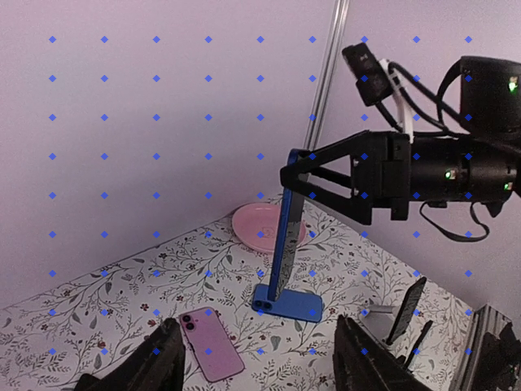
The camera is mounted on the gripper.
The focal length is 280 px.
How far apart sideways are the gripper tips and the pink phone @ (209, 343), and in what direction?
About 3.3 inches to the left.
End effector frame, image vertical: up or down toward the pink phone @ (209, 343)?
It has to go down to point at the pink phone @ (209, 343).
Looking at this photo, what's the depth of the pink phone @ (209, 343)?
It's about 17.2 inches away.
